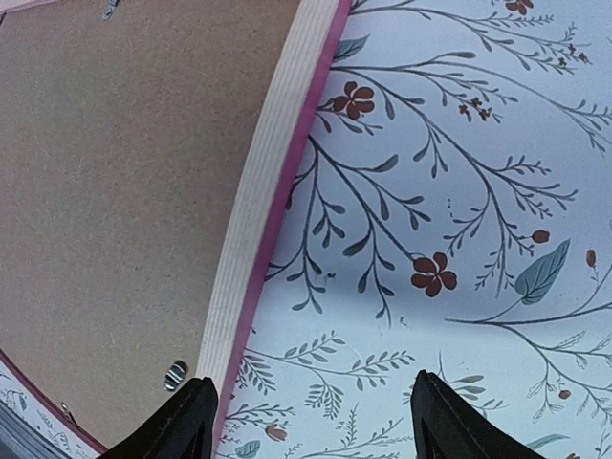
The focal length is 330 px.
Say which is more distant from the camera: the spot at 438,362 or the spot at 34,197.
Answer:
the spot at 34,197
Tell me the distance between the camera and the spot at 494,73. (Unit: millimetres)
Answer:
roughly 106 millimeters
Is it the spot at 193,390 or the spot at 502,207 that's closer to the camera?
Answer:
the spot at 193,390
